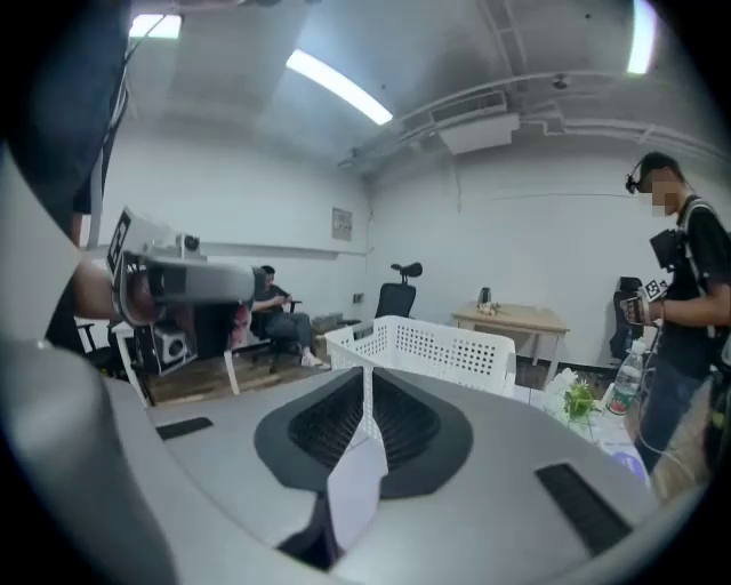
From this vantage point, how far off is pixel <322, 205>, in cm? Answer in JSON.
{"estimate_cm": 263.8}

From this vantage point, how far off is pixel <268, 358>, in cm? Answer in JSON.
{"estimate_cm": 193.5}

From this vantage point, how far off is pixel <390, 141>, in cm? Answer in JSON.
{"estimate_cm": 213.9}

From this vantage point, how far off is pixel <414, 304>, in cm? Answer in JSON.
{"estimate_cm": 283.7}

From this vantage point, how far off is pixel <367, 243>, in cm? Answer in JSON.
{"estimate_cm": 350.7}

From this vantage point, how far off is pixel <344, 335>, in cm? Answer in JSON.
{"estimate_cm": 40.7}

